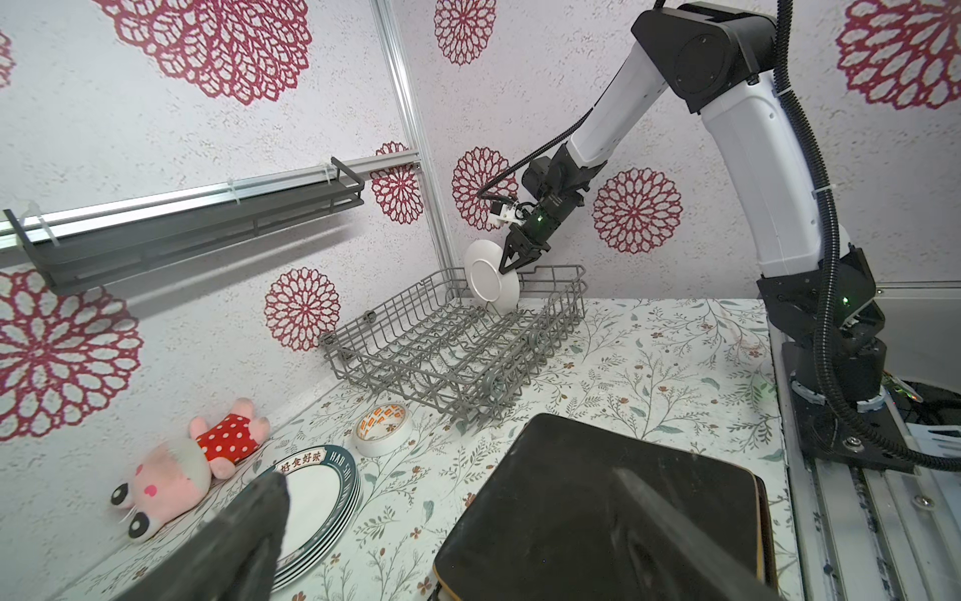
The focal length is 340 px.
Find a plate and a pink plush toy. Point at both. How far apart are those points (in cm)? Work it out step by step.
Plate: at (495, 289), depth ~ 75.9 cm
Pink plush toy: at (168, 487), depth ~ 48.4 cm
Difference across the image ~ 57.4 cm
Depth difference = 75.9 - 48.4 = 27.5 cm
Distance = sqrt(difference across the image**2 + depth difference**2) = sqrt(57.4**2 + 27.5**2) = 63.6 cm
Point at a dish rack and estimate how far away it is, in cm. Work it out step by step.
Position in the image: (432, 347)
Edge pixels: (323, 348), (562, 342)
Size in the image = sqrt((562 - 323)**2 + (348 - 342)**2) = 239 px
Real size ~ 52.0 cm
Depth = focal length * real size / size in the image = 340 * 52.0 / 239 = 74.0 cm
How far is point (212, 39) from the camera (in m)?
0.598
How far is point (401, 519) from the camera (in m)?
0.400
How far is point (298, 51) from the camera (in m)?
0.716
